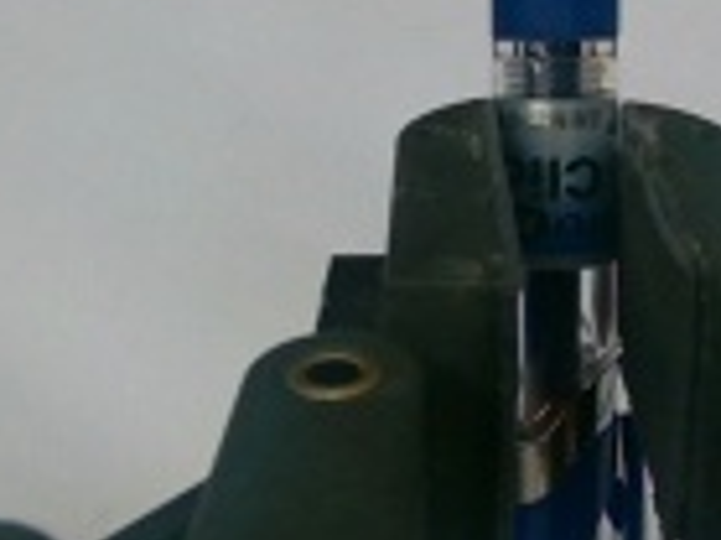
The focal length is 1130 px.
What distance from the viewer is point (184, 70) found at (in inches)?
12.15

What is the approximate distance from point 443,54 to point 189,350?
102mm

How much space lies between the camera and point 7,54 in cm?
32.4

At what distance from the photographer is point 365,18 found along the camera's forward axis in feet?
1.01

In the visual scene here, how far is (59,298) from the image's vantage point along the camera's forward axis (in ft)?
0.90

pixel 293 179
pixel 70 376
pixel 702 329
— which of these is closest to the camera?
pixel 702 329

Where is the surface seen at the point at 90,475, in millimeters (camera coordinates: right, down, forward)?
(-55, 42, 246)

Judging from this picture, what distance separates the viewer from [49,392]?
10.19 inches

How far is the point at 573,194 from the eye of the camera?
0.290 ft

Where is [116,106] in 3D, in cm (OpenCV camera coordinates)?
(-6.4, -4.4, 30.4)

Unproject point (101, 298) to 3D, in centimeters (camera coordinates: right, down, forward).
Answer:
(-5.9, 0.6, 27.1)

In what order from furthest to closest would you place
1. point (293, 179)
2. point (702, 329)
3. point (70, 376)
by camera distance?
1. point (293, 179)
2. point (70, 376)
3. point (702, 329)

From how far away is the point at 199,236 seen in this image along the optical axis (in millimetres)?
276

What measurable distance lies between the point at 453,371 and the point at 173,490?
0.583 ft

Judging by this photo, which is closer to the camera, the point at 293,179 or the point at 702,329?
the point at 702,329

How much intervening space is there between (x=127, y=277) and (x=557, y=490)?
19.6 centimetres

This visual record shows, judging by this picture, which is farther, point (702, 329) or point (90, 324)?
point (90, 324)

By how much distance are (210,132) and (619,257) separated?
0.709ft

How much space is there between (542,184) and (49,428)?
0.617ft

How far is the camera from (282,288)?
263 millimetres

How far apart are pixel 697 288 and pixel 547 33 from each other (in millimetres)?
25

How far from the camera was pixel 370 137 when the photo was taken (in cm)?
28.3
